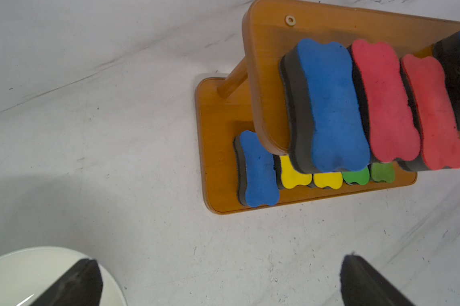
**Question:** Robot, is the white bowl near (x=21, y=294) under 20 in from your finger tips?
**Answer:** yes

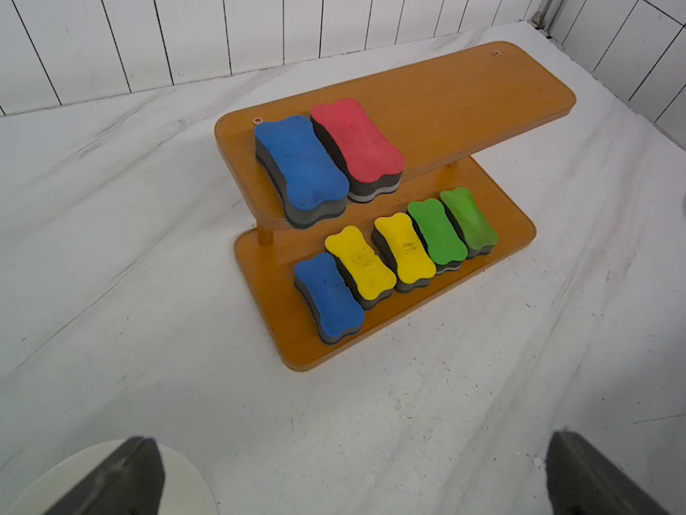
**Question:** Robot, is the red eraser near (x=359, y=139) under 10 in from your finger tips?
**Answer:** yes

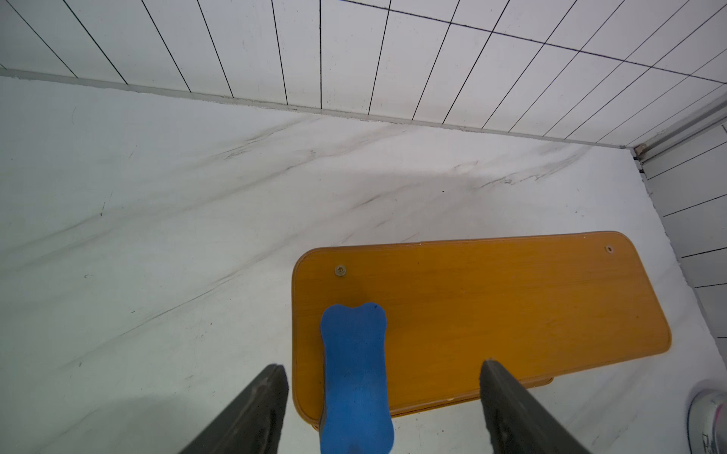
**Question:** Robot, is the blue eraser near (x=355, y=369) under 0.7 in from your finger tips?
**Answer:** no

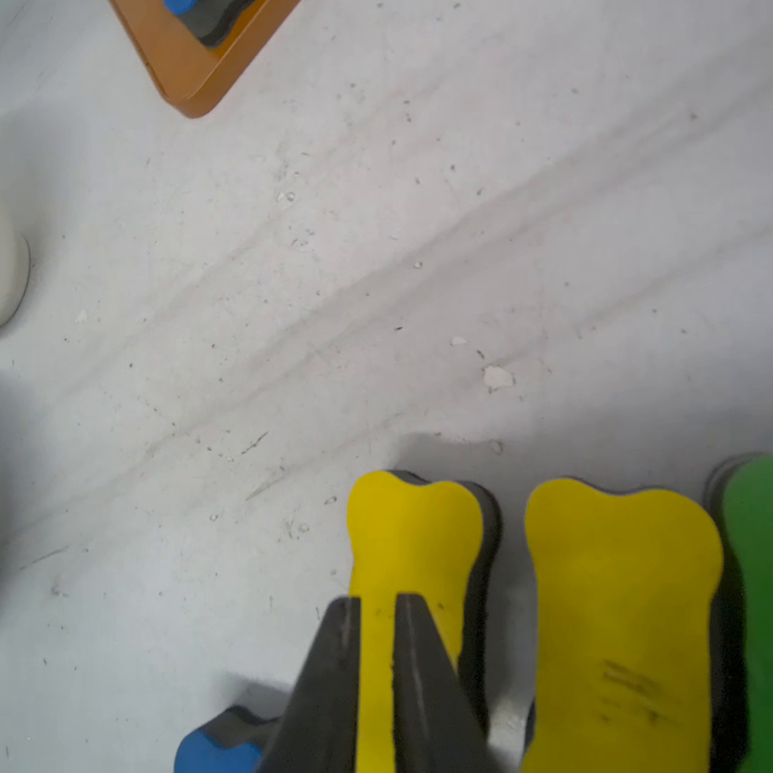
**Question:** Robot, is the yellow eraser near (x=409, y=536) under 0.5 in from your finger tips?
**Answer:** no

